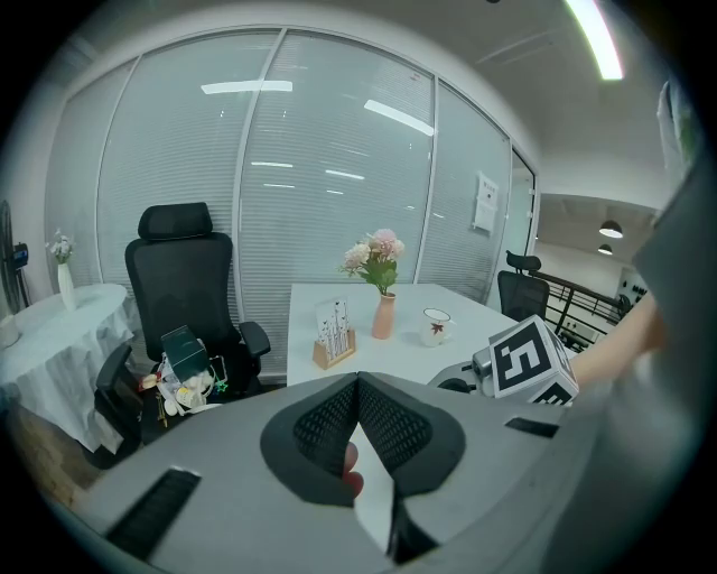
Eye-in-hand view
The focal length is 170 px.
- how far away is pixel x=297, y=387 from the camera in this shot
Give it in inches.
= 3.1
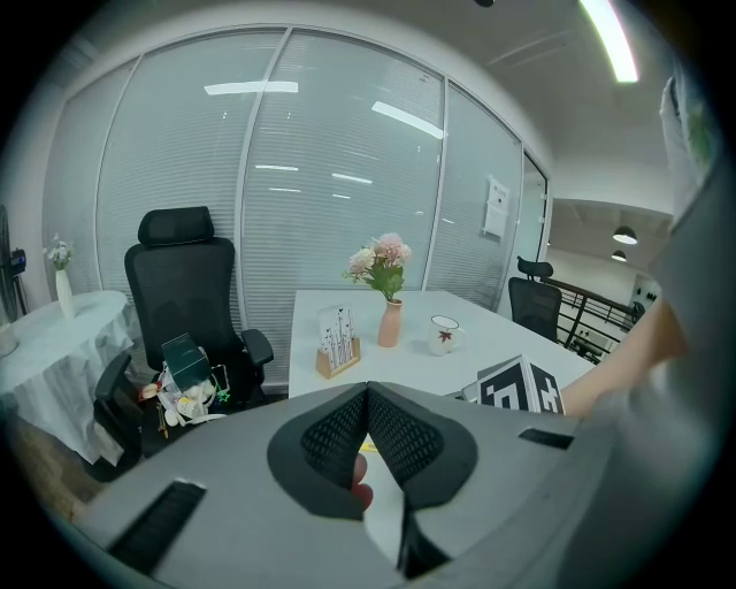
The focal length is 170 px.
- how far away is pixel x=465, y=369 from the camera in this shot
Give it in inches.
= 15.7
